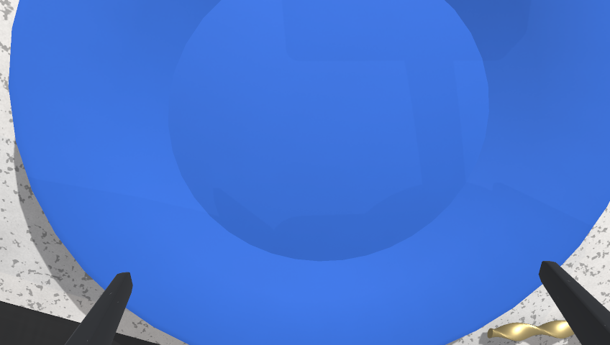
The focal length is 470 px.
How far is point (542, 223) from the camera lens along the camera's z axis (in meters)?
0.190

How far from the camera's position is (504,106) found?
180 millimetres

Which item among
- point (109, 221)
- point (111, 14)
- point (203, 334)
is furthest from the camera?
point (203, 334)

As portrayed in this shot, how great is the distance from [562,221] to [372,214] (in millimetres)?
75

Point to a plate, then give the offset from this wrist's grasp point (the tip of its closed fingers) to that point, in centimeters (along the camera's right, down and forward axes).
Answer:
[316, 157], offset (-0.4, -3.2, 6.7)

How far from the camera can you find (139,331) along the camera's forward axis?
0.230m

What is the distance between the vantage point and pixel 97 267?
18.4cm

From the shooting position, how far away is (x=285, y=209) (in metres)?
0.198

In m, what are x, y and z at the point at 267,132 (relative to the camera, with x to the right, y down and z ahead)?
(-0.014, -0.016, 0.182)

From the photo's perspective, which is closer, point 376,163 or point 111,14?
point 111,14

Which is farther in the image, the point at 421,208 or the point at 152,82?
the point at 421,208

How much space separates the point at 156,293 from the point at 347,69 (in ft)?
0.394

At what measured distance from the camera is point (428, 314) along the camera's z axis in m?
0.209

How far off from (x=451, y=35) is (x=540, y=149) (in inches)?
2.27

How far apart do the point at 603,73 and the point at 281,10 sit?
0.114 metres

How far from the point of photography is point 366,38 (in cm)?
16.8

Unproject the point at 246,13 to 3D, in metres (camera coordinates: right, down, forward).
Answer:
(-0.020, -0.055, 0.162)

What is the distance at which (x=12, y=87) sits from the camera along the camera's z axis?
150mm
